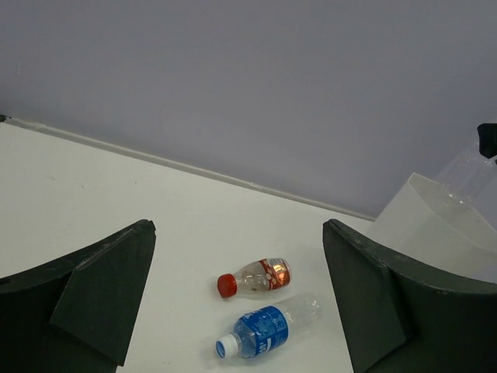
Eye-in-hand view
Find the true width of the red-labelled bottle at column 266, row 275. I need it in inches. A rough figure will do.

2 in

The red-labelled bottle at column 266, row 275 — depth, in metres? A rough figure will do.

0.57 m

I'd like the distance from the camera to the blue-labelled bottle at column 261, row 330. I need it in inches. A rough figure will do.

18 in

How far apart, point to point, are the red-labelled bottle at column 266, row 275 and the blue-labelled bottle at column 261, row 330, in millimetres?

123 mm

